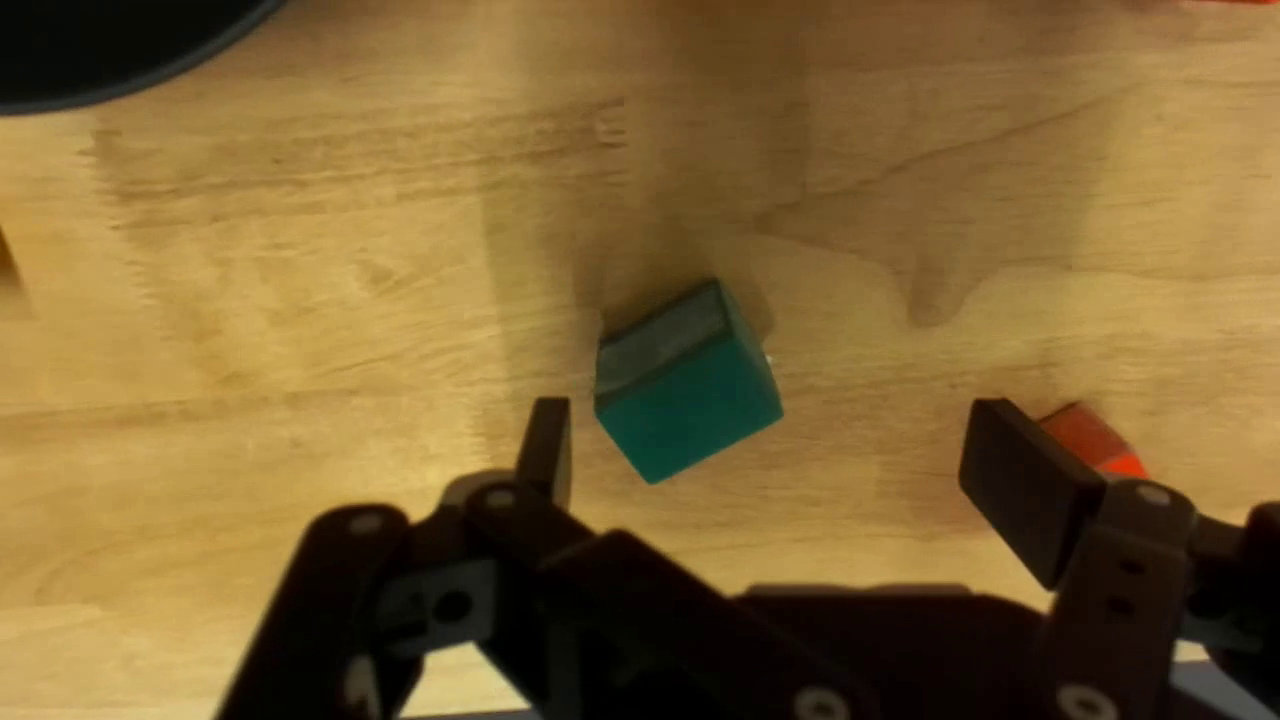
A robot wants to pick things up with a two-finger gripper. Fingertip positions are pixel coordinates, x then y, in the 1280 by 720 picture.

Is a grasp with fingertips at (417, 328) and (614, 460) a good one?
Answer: No

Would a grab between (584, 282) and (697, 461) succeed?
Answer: Yes

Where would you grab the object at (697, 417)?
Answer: [[579, 407], [790, 306]]

